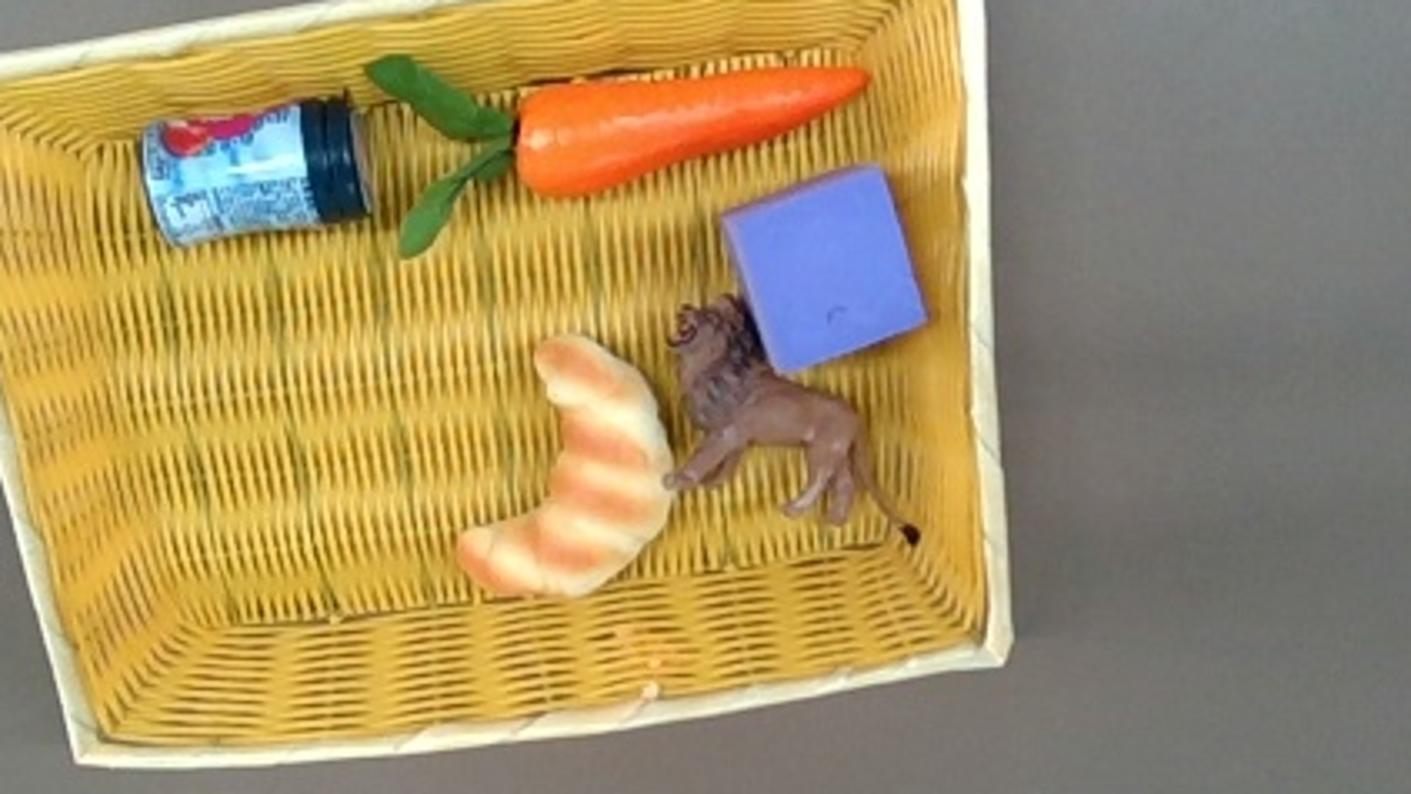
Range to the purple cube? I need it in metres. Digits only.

0.480

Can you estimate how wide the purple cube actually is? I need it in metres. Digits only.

0.060

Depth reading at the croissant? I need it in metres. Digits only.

0.526

